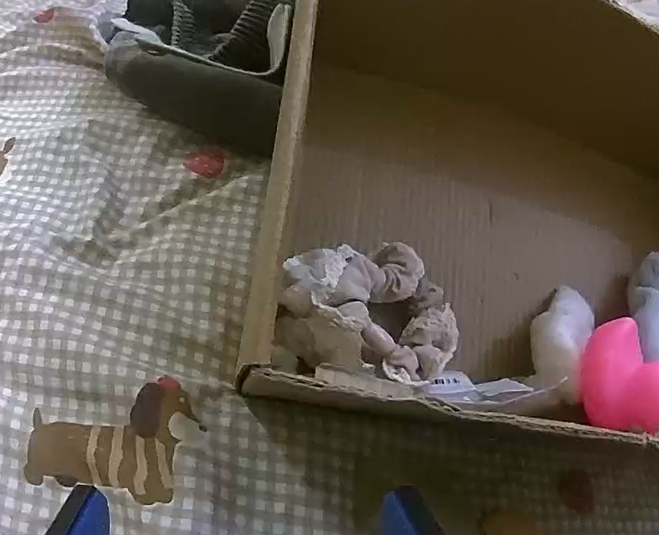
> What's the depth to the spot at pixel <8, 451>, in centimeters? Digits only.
15.3
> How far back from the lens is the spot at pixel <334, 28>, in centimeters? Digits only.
23.7
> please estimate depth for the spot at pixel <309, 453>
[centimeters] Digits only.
18.4
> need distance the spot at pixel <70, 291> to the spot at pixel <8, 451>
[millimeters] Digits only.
73
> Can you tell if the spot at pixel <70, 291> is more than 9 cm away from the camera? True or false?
true
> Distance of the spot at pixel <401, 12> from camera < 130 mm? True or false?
false
